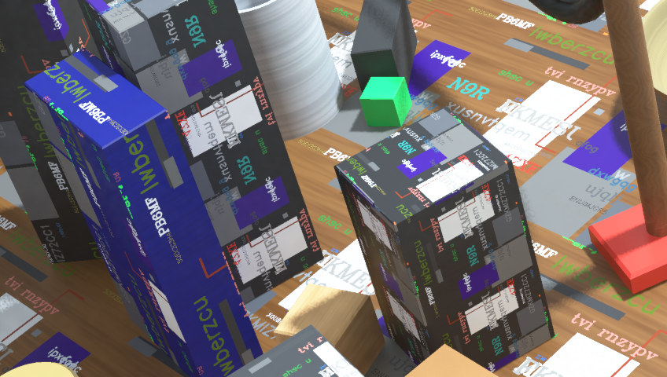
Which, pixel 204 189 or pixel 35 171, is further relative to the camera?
pixel 35 171

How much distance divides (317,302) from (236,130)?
108 mm

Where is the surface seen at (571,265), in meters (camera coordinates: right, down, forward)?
(0.136, 0.044, 0.978)

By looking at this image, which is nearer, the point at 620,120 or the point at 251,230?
the point at 251,230

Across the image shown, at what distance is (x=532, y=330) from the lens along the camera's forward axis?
3.038 ft

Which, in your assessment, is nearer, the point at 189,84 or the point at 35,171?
the point at 189,84

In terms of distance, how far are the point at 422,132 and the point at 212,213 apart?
15.1 centimetres

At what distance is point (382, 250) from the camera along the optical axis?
2.915 ft

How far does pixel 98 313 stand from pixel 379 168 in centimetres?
25.6

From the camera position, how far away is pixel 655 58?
1058mm

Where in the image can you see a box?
(145, 214)

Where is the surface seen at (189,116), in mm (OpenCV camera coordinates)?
(-79, -40, 944)

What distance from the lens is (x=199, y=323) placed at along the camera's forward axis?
945 mm

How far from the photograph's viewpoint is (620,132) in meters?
1.060

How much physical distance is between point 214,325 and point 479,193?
0.598 ft

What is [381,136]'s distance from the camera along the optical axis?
1.121 metres

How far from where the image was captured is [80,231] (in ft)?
3.550

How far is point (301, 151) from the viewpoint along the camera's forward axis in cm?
113.1
